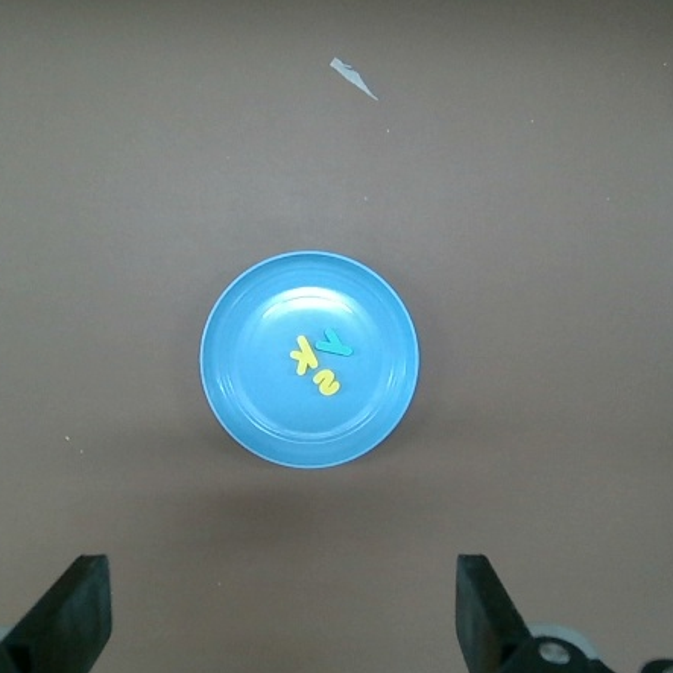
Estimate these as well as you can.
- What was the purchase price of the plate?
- The price of the plate cannot be determined from this photograph.
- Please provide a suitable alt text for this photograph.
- A round blue plate holding three small letter-shaped pieces rests on a plain brownish-grey surface, with dark gripper fingers at the lower edge.
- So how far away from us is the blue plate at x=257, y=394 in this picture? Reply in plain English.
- It's roughly 54.9 centimeters from the lens.
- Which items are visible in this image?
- The image shows a blue plate, two yellow letter-shaped pieces, one teal letter-shaped piece, a pale torn scrap and two dark gripper fingers.
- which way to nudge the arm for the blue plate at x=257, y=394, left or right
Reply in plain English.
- Pretty sure it's left.
